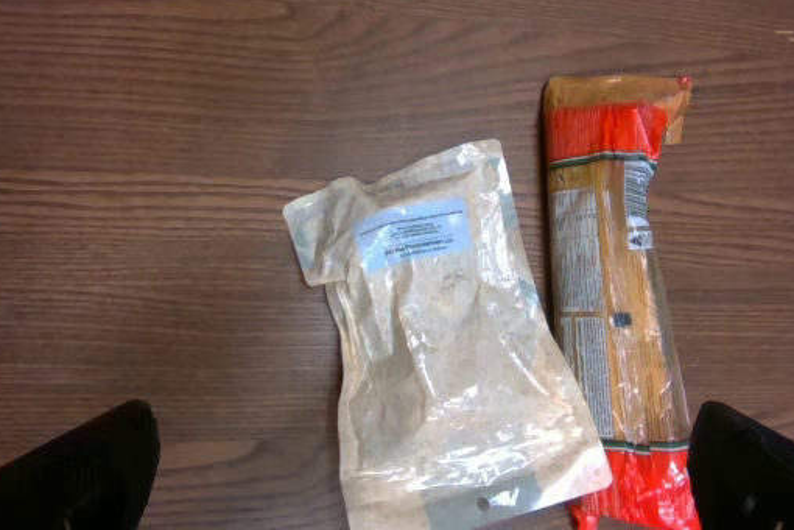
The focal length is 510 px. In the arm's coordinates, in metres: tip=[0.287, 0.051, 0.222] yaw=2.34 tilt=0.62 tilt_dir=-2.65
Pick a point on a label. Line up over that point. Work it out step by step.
Label: pixel (418, 231)
Going straight down, the gripper lands at: (343, 355)
Error right in the image ~ 0.041 m
Error up in the image ~ 0.074 m
Image right, in the arm's axes = (cos(yaw), sin(yaw)) = (cos(2.34), sin(2.34)) = (-0.696, 0.718)
Image up, in the arm's axes = (-sin(yaw), cos(yaw)) = (-0.718, -0.696)
Move = error right * image right + error up * image up = 0.041 * (-0.696, 0.718) + 0.074 * (-0.718, -0.696) = (-0.082, -0.022) m
Goal = tip + move = (0.287, 0.051) + (-0.082, -0.022) = (0.205, 0.029) m
Length of the move = sqrt((-0.082)**2 + (-0.022)**2) = 0.085 m
Lined up before moving (within 0.02 m)? 0.085 >= 0.02, so no
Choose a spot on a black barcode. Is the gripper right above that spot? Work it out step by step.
Black barcode: pixel (635, 169)
Going straight down, the gripper lands at: (343, 355)
Error right in the image ~ 0.171 m
Error up in the image ~ 0.114 m
Image right, in the arm's axes = (cos(yaw), sin(yaw)) = (cos(2.34), sin(2.34)) = (-0.696, 0.718)
Image up, in the arm's axes = (-sin(yaw), cos(yaw)) = (-0.718, -0.696)
Move = error right * image right + error up * image up = 0.171 * (-0.696, 0.718) + 0.114 * (-0.718, -0.696) = (-0.201, 0.043) m
Goal = tip + move = (0.287, 0.051) + (-0.201, 0.043) = (0.086, 0.094) m
Length of the move = sqrt((-0.201)**2 + 0.043**2) = 0.206 m
Lined up (within 0.02 m)? 0.206 >= 0.02, so no
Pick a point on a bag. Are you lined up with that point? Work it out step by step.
Bag: pixel (469, 438)
Going straight down, the gripper lands at: (343, 355)
Error right in the image ~ 0.074 m
Error up in the image ~ -0.048 m
Image right, in the arm's axes = (cos(yaw), sin(yaw)) = (cos(2.34), sin(2.34)) = (-0.696, 0.718)
Image up, in the arm's axes = (-sin(yaw), cos(yaw)) = (-0.718, -0.696)
Move = error right * image right + error up * image up = 0.074 * (-0.696, 0.718) + (-0.048) * (-0.718, -0.696) = (-0.017, 0.087) m
Goal = tip + move = (0.287, 0.051) + (-0.017, 0.087) = (0.270, 0.138) m
Length of the move = sqrt((-0.017)**2 + 0.087**2) = 0.089 m
Lined up (within 0.02 m)? 0.089 >= 0.02, so no
